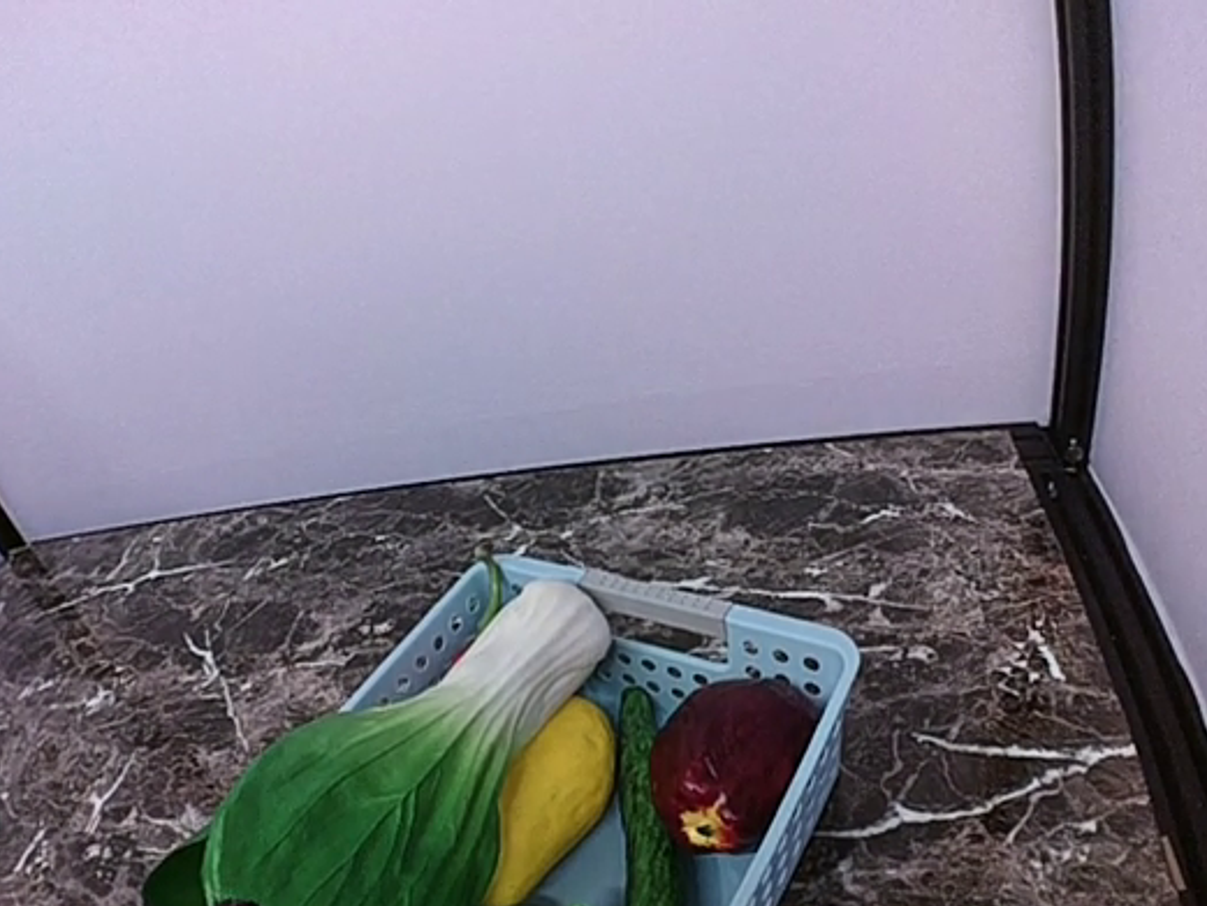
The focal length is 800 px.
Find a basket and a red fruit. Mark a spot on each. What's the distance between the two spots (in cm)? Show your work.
Basket: pixel (749, 893), depth ≈ 24.7 cm
Red fruit: pixel (728, 751), depth ≈ 30.6 cm
Difference in the image plane ≈ 3.6 cm
Depth difference = 30.6 - 24.7 = 5.9 cm
Distance = √(difference in the image plane² + depth difference²) = √(3.6² + 5.9²) = 6.9 cm
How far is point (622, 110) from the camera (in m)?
0.476
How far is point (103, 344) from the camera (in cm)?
65.0
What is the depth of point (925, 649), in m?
0.410
